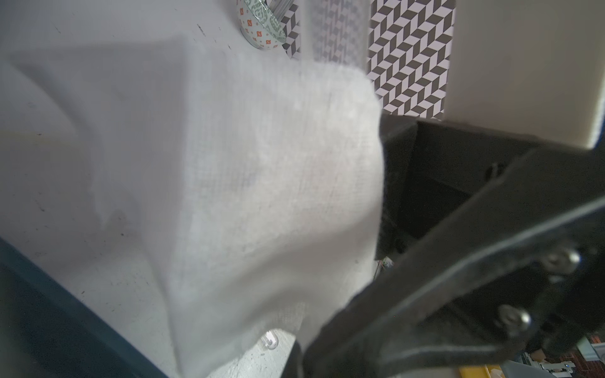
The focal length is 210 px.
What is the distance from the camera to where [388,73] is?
1.955 feet

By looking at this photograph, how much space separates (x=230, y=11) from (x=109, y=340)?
1.920 feet

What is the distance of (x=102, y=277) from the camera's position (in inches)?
6.08

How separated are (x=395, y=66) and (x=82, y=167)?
66.2 cm

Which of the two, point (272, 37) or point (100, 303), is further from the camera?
point (272, 37)

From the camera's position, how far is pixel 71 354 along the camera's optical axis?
113 millimetres

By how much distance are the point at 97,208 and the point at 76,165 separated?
36 millimetres

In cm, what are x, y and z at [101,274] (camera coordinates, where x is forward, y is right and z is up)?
(15.5, -15.9, -5.1)

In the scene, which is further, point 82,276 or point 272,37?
point 272,37

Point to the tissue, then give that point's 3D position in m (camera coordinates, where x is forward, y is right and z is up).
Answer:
(262, 163), at (0.044, -0.011, 0.007)

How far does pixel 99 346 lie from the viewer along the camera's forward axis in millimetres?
105

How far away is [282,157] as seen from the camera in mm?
46

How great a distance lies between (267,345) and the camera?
225 millimetres

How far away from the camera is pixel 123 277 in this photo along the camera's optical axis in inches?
6.42

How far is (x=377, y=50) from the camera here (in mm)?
588

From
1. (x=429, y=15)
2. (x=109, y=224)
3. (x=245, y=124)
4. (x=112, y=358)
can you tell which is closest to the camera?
(x=245, y=124)

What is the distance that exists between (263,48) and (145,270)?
0.480 metres

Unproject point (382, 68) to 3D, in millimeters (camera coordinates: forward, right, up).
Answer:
(597, 184, 349)
